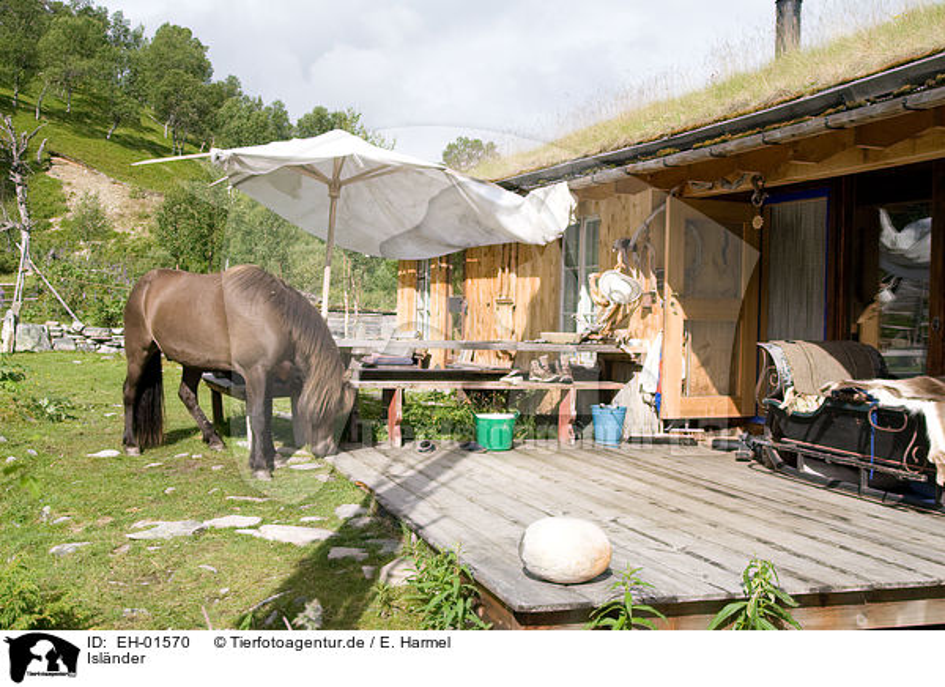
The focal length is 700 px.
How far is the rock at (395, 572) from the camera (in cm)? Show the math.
Opposite edges: (380, 572), (415, 572)
Physical span ≈ 15.9 cm
Span in the image = 415 - 380 = 35 px
Depth = focal length × physical span / span in the image = 700 × 15.9 / 35 = 318.0 cm
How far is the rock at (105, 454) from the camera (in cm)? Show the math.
Opposite edges: (86, 455), (120, 453)
Physical span ≈ 27.2 cm
Span in the image = √((120 - 86)² + (455 - 453)²) = 34 px
Depth = focal length × physical span / span in the image = 700 × 27.2 / 34 = 560.0 cm
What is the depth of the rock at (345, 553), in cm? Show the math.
Opposite edges: (328, 552), (368, 554)
Physical span ≈ 20.0 cm
Span in the image = √((368 - 328)² + (554 - 552)²) = 40 px
Depth = focal length × physical span / span in the image = 700 × 20.0 / 40 = 350.0 cm
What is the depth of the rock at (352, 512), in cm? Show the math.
Opposite edges: (334, 512), (366, 509)
Physical span ≈ 19.2 cm
Span in the image = √((366 - 334)² + (512 - 509)²) = 32 px
Depth = focal length × physical span / span in the image = 700 × 19.2 / 32 = 420.0 cm
